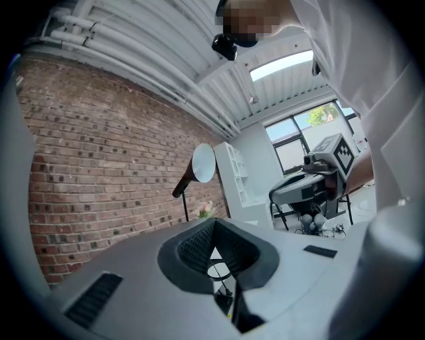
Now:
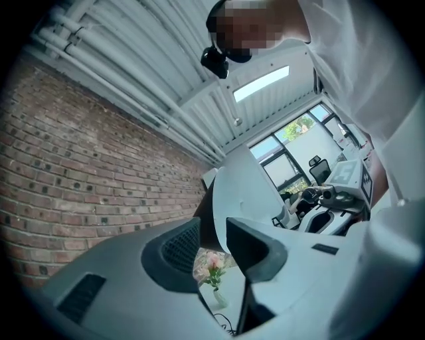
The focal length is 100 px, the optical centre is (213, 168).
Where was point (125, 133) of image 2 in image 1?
[148, 109]
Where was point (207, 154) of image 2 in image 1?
[222, 128]
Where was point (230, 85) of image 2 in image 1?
[248, 63]
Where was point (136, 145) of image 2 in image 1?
[158, 119]
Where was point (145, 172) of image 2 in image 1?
[165, 141]
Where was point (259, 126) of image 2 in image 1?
[278, 106]
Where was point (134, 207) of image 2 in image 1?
[156, 166]
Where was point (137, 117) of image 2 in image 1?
[157, 93]
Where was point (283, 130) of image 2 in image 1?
[306, 114]
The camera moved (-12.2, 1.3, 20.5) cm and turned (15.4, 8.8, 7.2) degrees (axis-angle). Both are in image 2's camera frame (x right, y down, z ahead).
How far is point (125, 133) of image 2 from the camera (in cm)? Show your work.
Match in image 1: (148, 109)
Lens distortion: too large to triangulate
Estimated depth ~ 75.1 cm
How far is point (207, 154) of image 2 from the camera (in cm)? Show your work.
Match in image 1: (222, 128)
Lens distortion: small
Without the rotation = (222, 128) rotated by (-15.4, -8.8, -7.2) degrees = (203, 157)
Shift in x = 203 - 207 = -4 px, too small to triangulate
Estimated depth ~ 242.0 cm
